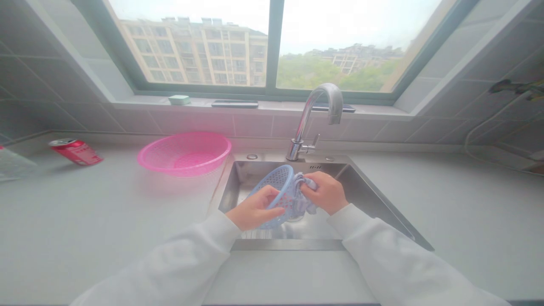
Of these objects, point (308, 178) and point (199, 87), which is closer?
point (308, 178)

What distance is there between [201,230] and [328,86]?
41.8 cm

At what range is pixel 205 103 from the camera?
1.677ft

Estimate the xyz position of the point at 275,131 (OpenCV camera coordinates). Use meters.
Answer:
(0.040, -0.120, 0.553)

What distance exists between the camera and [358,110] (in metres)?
0.536

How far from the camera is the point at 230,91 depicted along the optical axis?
569 mm

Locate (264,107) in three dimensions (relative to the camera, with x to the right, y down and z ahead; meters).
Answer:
(-0.006, -0.230, 0.508)

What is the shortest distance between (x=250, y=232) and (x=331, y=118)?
0.458 m

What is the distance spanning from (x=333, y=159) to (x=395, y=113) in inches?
12.76

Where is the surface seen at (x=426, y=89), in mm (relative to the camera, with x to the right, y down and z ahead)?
(566, -299, 475)

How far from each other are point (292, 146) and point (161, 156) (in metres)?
0.473

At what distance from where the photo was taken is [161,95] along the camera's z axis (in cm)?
55.8

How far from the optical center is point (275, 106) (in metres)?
0.517

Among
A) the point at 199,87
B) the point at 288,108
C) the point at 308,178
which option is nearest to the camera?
the point at 308,178

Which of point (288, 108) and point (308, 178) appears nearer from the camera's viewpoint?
point (308, 178)

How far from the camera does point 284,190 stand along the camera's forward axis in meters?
0.289

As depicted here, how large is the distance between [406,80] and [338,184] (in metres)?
0.653

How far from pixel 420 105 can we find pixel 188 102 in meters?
0.847

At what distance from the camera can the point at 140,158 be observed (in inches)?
15.30

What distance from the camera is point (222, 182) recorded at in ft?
1.378

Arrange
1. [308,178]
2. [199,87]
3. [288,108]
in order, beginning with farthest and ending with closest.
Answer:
[199,87], [288,108], [308,178]

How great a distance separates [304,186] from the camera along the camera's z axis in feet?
1.011
